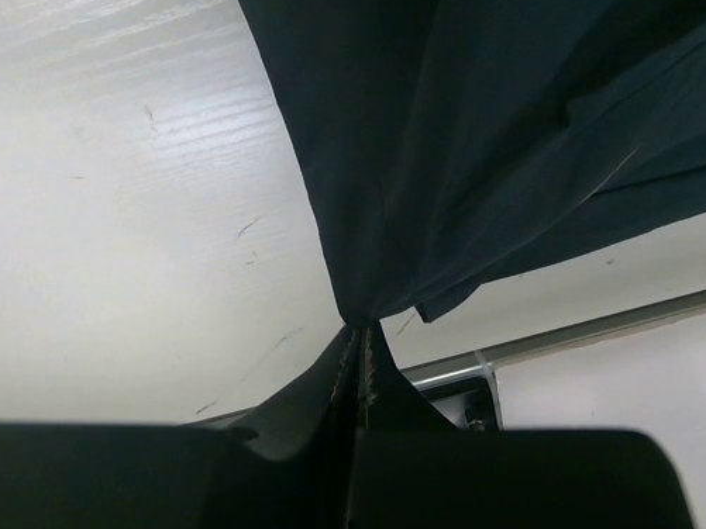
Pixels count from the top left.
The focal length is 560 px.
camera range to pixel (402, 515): 3.1 cm
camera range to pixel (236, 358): 30.8 cm
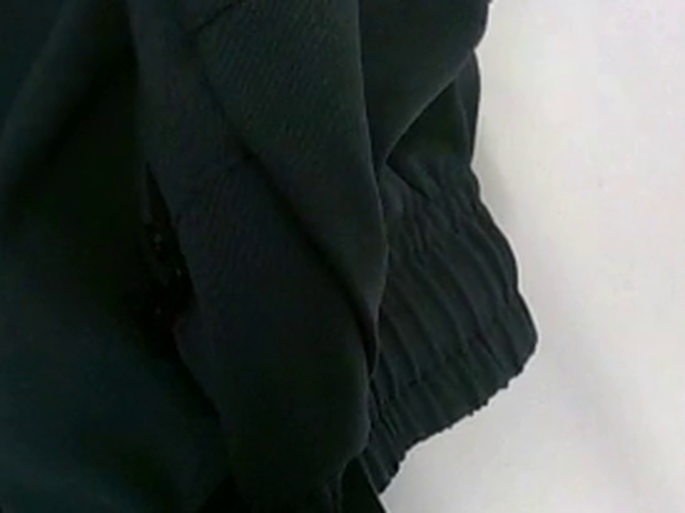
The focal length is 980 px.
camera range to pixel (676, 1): 22.0 cm
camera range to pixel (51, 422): 15.9 cm
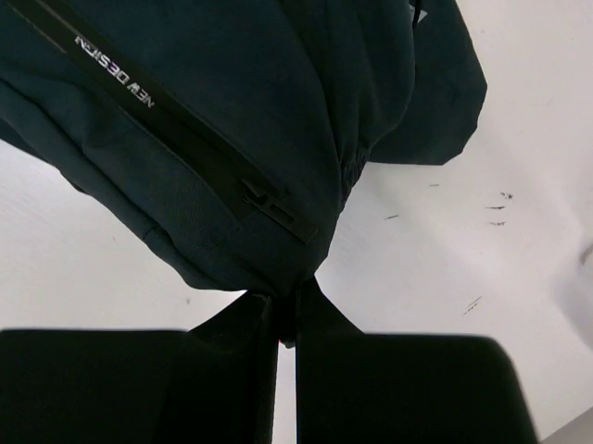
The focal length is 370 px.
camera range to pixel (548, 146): 25.5 cm
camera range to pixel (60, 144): 15.3 cm
